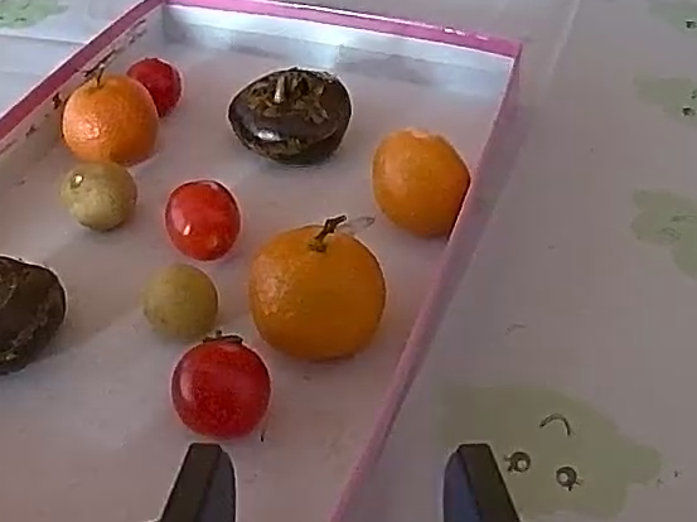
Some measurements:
If the picture were mirrored top-to-bottom, would the red tomato at pixel 218,385 then sit nearer the top edge than the small tan fruit at pixel 180,299? yes
If the smaller orange at pixel 419,180 rolls and bumps the small tan fruit at pixel 180,299, does the small tan fruit at pixel 180,299 get pushed right or left as the camera sees it? left
Does a band rising from the image's bottom edge touch the red tomato at pixel 218,385 before it touches the smaller orange at pixel 419,180? yes
Which of the small tan fruit at pixel 180,299 or the smaller orange at pixel 419,180 sits with a smaller gap to the image's upper border? the smaller orange
To keep a tool well away from the red tomato at pixel 218,385, on which side of the smaller orange at pixel 419,180 should it wait, right or left in the image? right
